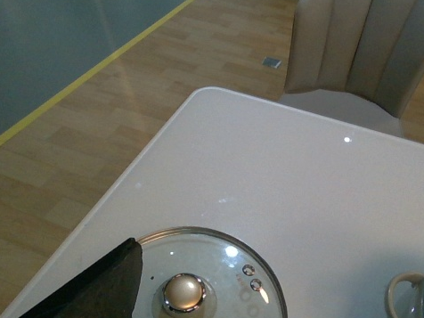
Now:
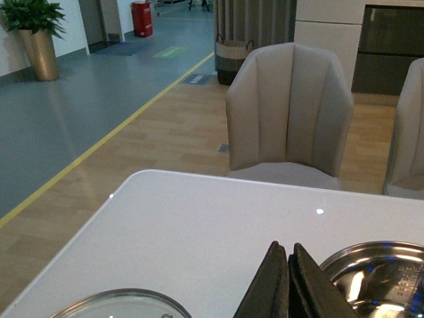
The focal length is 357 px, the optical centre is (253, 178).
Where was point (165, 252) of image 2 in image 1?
[236, 188]
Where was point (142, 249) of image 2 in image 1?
[212, 181]
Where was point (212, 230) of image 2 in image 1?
[286, 170]
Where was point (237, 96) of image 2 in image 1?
[308, 9]
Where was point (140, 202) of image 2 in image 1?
[206, 125]
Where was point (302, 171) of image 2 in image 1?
[361, 105]
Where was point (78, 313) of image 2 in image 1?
[150, 245]
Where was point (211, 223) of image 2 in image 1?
[284, 161]
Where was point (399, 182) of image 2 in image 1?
out of view
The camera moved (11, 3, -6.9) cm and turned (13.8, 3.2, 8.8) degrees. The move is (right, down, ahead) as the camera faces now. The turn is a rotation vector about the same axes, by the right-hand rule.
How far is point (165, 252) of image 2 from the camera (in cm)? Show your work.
Same point in image 1: (236, 188)
Lens distortion: small
With the camera's turn undone = (236, 188) rotated by (-13.8, -3.2, -8.8) degrees = (224, 280)
Disparity in x = 224 − 165 = 59 px
Pixels from centre = 224 − 253 = -29 px
Depth = (focal length × move right − pixels from centre × move ahead) ÷ disparity = (357 × 11 − (-29) × (-6.9)) ÷ 59 = (3927 − 200.1) ÷ 59 = 3726.9 ÷ 59 = 63.2 cm
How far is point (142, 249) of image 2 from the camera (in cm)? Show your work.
Same point in image 1: (212, 181)
Lens distortion: small
With the camera's turn undone = (212, 181) rotated by (-13.8, -3.2, -8.8) degrees = (198, 277)
Disparity in x = 198 − 142 = 56 px
Pixels from centre = 198 − 253 = -55 px
Depth = (focal length × move right − pixels from centre × move ahead) ÷ disparity = (357 × 11 − (-55) × (-6.9)) ÷ 56 = (3927 − 379.5) ÷ 56 = 3547.5 ÷ 56 = 63.3 cm
